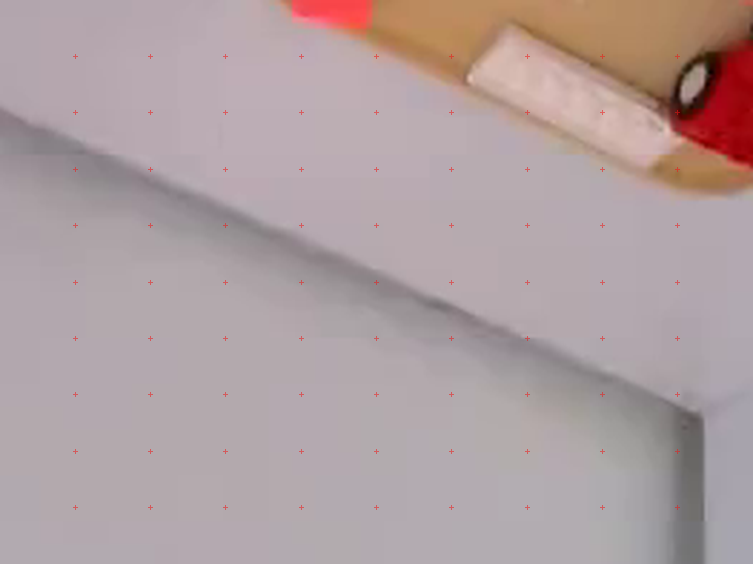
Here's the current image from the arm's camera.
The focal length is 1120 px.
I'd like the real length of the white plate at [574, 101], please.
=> 99 mm
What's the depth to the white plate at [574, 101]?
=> 490 mm
